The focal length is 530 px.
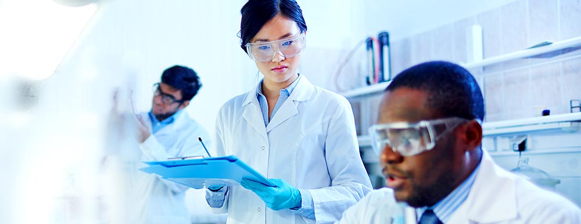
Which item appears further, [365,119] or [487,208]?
[365,119]

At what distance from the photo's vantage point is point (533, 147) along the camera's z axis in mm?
2102

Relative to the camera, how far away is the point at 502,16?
7.69 feet

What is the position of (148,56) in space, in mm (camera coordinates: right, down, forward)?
(-549, -217, 2041)

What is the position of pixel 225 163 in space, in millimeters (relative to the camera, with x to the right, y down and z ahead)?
(-143, 112, 1154)

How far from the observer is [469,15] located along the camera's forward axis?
8.21ft

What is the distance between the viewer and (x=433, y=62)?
0.99 m

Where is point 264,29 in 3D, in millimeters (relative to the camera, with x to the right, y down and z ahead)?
(-73, -229, 1462)

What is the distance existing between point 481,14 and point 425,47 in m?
0.38

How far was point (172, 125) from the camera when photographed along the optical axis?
1.98 meters

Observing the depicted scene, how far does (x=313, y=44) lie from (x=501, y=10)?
3.61 ft

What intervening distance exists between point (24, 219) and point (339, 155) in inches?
45.1

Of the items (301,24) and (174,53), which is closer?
(301,24)

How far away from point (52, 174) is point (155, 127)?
0.39 metres

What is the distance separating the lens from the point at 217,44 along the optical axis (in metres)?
2.42

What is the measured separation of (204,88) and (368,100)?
3.76ft

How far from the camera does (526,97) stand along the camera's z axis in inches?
87.7

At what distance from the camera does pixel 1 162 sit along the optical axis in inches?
70.5

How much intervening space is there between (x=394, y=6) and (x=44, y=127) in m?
1.90

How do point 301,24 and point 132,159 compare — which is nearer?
point 301,24

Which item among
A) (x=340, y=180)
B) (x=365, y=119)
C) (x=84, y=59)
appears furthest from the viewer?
(x=365, y=119)

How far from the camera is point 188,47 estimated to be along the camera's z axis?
227cm

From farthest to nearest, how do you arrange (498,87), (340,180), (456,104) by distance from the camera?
(498,87)
(340,180)
(456,104)
